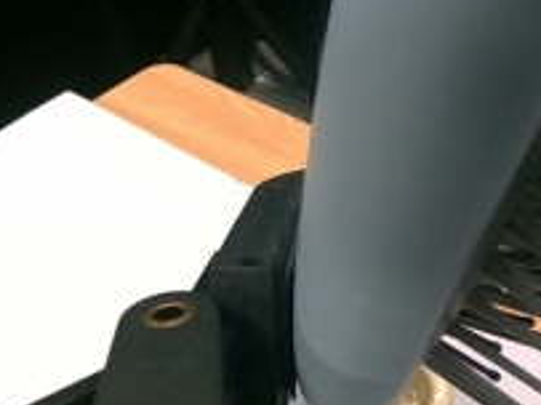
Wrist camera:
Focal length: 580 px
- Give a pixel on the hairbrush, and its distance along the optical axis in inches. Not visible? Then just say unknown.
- [443, 83], 2 inches
